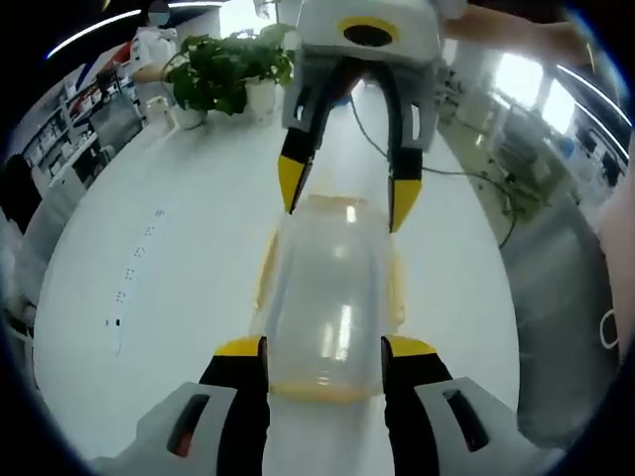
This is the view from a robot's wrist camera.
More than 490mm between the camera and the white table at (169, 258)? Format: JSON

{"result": false}

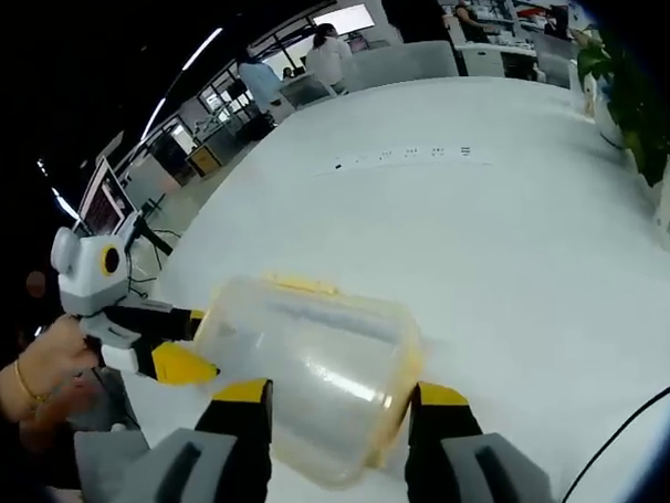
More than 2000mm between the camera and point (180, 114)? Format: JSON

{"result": true}

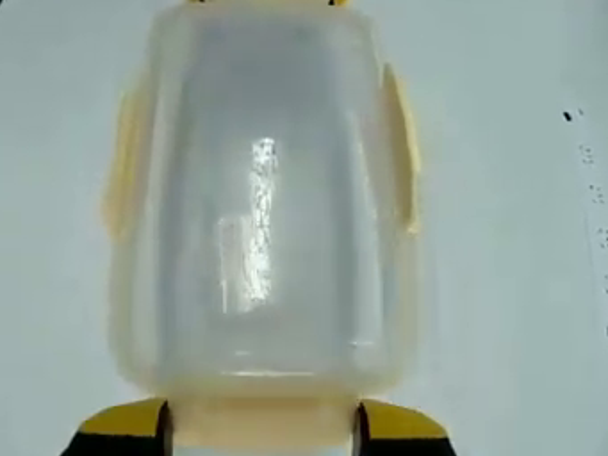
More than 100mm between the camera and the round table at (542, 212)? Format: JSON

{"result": true}

